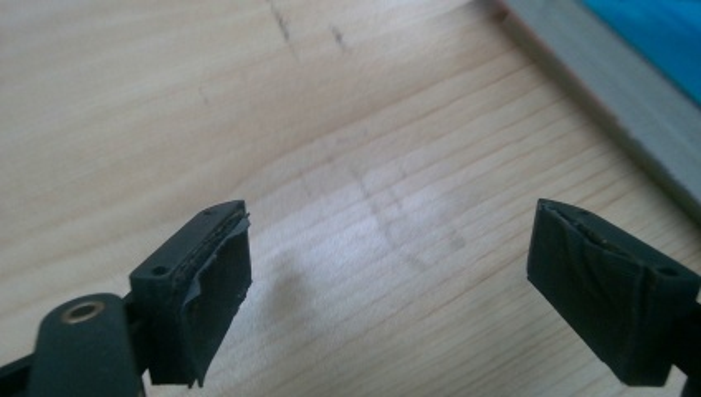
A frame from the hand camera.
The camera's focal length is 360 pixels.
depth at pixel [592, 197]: 13 cm
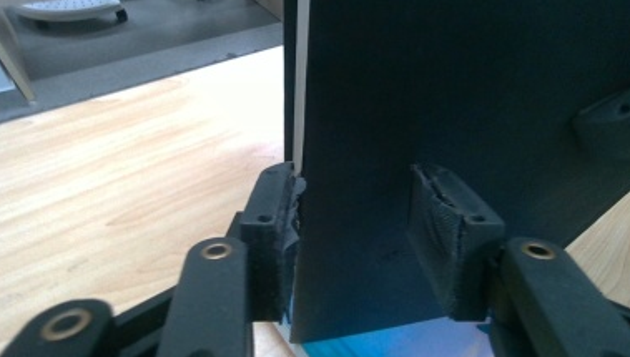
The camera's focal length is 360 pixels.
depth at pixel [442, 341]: 23 cm
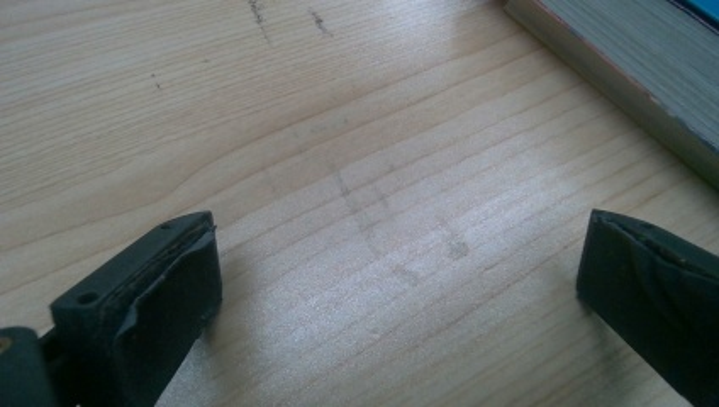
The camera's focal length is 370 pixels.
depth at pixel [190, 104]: 13 cm
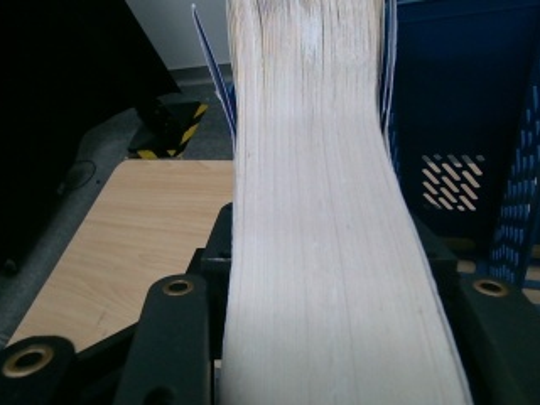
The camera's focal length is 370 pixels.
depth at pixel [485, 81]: 24 cm
